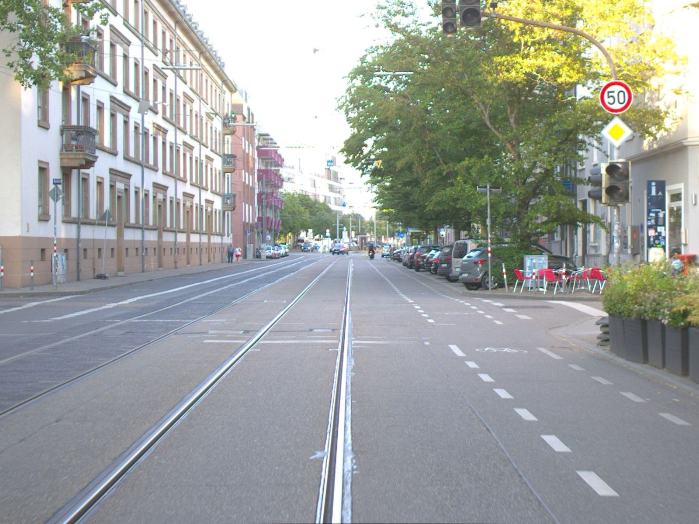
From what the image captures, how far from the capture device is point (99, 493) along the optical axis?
334 inches

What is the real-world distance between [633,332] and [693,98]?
92.8 ft

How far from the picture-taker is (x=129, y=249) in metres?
66.7

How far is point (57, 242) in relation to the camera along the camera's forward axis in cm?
5132

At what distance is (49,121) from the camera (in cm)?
5004

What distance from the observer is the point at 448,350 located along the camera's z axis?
19.4 metres

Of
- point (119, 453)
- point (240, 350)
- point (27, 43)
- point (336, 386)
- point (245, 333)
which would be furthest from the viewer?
point (27, 43)

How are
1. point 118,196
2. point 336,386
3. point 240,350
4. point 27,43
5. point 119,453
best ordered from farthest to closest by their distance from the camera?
point 118,196, point 27,43, point 240,350, point 336,386, point 119,453

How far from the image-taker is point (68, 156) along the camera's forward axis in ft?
175

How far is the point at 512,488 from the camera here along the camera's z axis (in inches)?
343

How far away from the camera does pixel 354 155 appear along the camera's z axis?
229ft

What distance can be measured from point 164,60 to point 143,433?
68.9m

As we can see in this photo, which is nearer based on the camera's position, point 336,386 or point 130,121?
point 336,386

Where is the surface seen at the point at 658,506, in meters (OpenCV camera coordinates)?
(1.73, 1.36, 8.37)

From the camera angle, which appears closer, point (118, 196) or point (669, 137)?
point (669, 137)

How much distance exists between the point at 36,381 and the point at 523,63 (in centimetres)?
3111

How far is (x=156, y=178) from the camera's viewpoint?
75560 millimetres

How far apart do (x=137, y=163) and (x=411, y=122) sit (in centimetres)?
1274

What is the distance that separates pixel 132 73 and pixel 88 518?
200 feet

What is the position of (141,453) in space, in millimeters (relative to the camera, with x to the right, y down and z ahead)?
(-1406, 1288, 10159)

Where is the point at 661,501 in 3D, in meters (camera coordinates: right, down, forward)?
(1.76, 1.35, 8.44)

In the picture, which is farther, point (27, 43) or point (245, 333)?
point (27, 43)

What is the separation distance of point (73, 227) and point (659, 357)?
31539 mm
